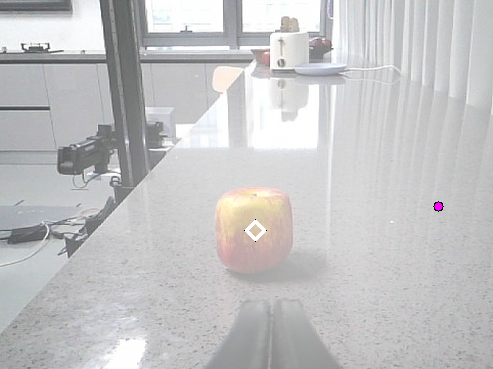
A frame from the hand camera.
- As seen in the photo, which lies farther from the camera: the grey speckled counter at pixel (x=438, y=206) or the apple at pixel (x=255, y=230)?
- The grey speckled counter.
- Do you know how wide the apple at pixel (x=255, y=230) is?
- Approx. 6.4 cm.
